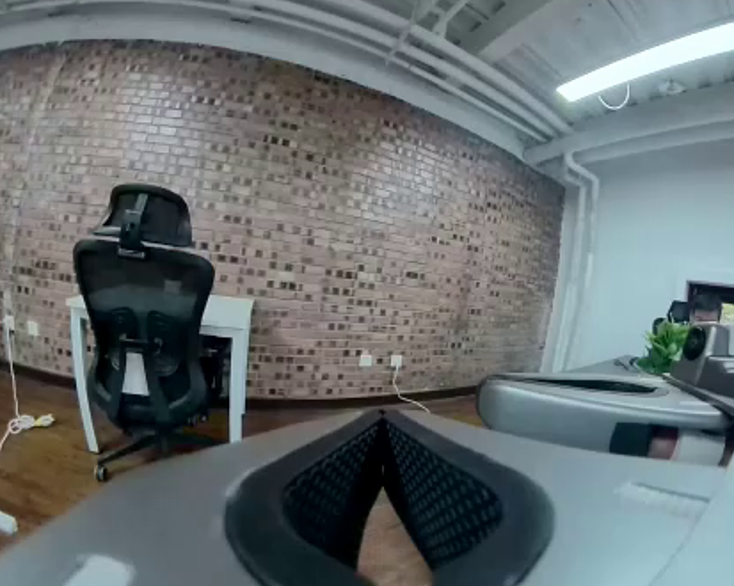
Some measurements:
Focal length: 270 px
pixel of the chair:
column 148, row 331
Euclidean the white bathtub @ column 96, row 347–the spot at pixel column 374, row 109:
white bathtub not found
